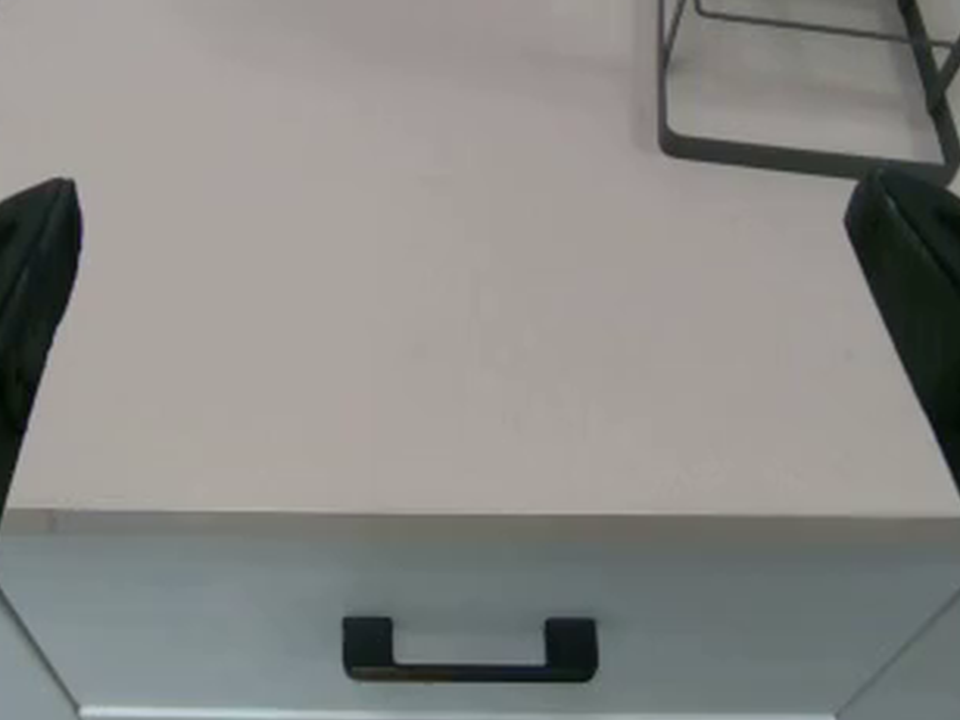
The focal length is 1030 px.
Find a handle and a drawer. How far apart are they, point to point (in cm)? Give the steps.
Handle: at (363, 631), depth ≈ 41.2 cm
Drawer: at (185, 609), depth ≈ 40.1 cm
Gap in the image plane ≈ 7.0 cm
Depth gap = 41.2 - 40.1 = 1.1 cm
Distance = sqrt(gap in the image plane^2 + depth gap^2) = sqrt(7.0^2 + 1.1^2) = 7.1 cm
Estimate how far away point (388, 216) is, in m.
0.396
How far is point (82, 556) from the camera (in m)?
0.358
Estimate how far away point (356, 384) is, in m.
0.344
